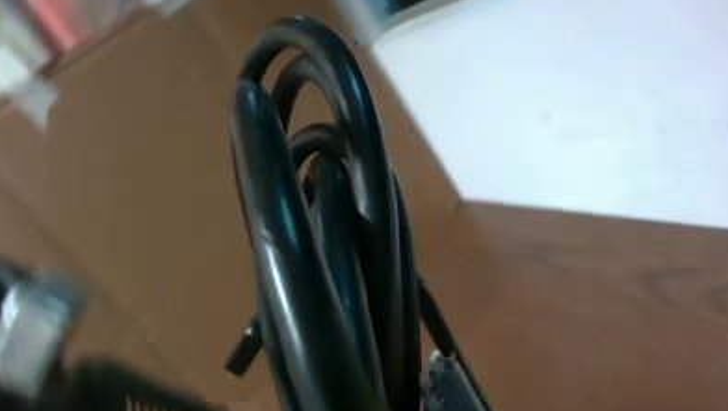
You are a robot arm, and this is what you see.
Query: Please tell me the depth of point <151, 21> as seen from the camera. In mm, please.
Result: Approx. 948 mm
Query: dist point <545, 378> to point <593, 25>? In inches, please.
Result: Approx. 15.9 in
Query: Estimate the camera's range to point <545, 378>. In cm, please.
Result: Approx. 67.2 cm
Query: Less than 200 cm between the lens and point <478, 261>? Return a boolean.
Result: True
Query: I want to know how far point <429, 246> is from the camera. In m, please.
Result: Approx. 1.112 m
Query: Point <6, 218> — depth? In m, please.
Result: Approx. 0.884 m
